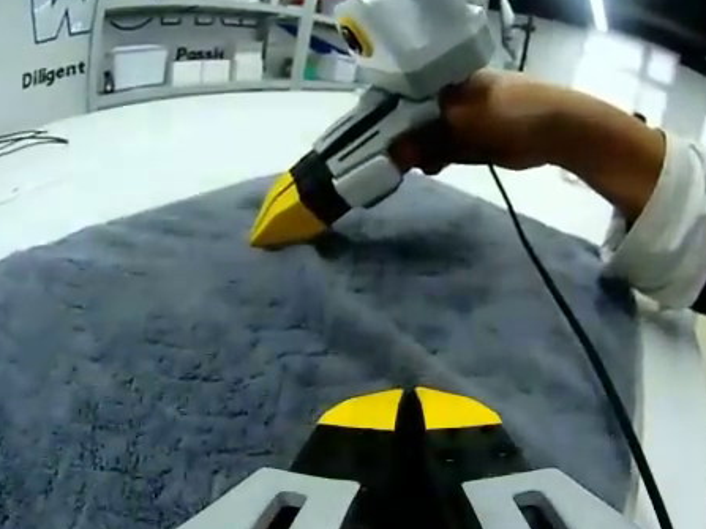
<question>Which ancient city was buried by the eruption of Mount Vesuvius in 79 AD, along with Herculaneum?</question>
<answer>Pompeii</answer>
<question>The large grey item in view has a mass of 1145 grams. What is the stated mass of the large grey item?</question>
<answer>1145 grams</answer>
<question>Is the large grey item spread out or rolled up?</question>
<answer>Spread out</answer>
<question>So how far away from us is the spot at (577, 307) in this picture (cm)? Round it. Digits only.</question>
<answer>18</answer>
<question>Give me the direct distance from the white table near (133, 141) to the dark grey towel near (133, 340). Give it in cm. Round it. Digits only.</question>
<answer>43</answer>
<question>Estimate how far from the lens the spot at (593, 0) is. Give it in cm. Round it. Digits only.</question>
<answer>240</answer>
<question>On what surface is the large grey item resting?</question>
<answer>A white table</answer>
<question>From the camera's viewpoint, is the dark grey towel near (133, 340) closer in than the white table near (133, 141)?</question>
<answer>Yes</answer>
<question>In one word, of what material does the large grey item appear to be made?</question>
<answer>Fabric</answer>
